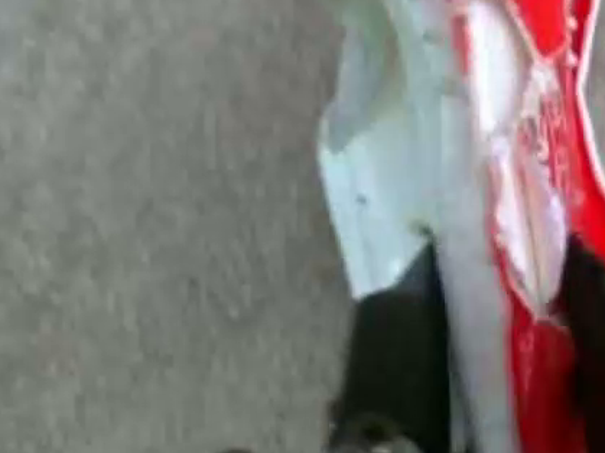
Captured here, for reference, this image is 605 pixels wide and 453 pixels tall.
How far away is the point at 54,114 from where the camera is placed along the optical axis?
0.562 ft

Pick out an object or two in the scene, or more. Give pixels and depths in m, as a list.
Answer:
- red-and-white wrapper (503, 104): 0.113 m

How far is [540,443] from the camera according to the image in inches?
4.12

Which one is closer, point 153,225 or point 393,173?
point 393,173

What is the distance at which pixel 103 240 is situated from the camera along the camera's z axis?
163 millimetres

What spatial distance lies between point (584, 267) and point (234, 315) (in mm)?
78

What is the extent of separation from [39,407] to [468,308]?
94 millimetres

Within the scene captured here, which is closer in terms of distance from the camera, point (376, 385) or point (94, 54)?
point (376, 385)

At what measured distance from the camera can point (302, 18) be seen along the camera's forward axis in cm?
17.3

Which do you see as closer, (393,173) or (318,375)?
(393,173)

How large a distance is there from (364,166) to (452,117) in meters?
0.022

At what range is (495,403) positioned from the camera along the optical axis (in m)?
0.105

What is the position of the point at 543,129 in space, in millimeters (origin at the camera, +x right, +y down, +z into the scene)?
(41, -13, 114)

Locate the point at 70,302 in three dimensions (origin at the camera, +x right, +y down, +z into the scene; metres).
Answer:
(-0.048, 0.013, 0.161)

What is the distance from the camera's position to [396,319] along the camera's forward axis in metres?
0.103

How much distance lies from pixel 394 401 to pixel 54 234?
0.100 m

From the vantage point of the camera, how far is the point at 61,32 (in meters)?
0.176

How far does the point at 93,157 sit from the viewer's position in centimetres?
16.8
